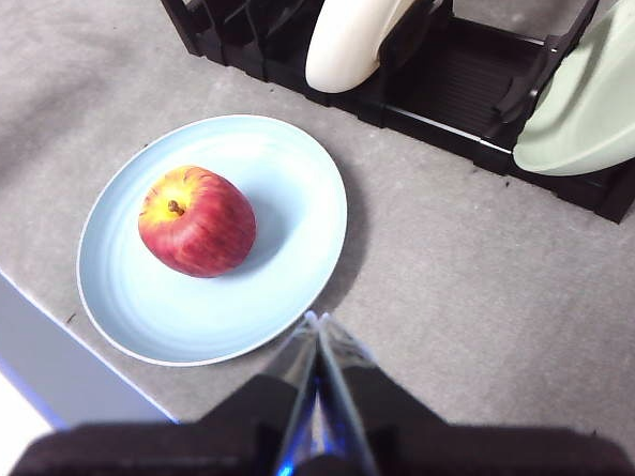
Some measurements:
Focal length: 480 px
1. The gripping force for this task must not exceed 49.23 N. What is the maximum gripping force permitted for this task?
The maximum permitted gripping force is 49.23 N.
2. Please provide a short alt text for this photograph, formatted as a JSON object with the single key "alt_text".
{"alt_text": "A red and yellow apple on a light blue plate beside a black rack, viewed from above a gripper."}
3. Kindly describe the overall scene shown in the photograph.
A red and yellow apple rests on a light blue plate upon a grey surface. Behind it stands a black rack holding a cream-coloured dish and a pale green one. The dark jaws of a gripper are visible at the lower edge of the image.
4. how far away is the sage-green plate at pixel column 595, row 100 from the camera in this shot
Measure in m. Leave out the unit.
0.327
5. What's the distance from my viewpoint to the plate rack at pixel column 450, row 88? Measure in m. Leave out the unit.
0.387
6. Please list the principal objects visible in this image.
Apple, light blue plate, black rack, cream and pale green dishes, gripper.
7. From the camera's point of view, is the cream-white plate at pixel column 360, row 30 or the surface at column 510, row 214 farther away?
surface at column 510, row 214
